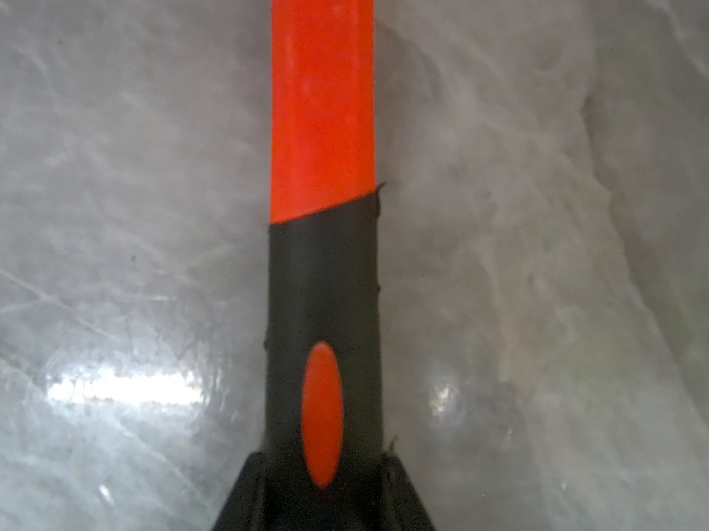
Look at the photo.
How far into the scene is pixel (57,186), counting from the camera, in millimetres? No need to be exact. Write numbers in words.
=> Eighty-three millimetres
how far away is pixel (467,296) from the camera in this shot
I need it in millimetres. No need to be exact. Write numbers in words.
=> Ninety-seven millimetres
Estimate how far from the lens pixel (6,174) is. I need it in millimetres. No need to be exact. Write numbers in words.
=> Eighty-two millimetres
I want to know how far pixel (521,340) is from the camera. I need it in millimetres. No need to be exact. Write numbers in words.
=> One hundred millimetres
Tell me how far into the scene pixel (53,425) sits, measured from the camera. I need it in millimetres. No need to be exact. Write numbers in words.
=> Ninety-three millimetres
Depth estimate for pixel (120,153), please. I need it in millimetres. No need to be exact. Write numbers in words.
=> Eighty-four millimetres
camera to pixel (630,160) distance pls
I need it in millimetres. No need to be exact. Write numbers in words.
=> Ninety-four millimetres
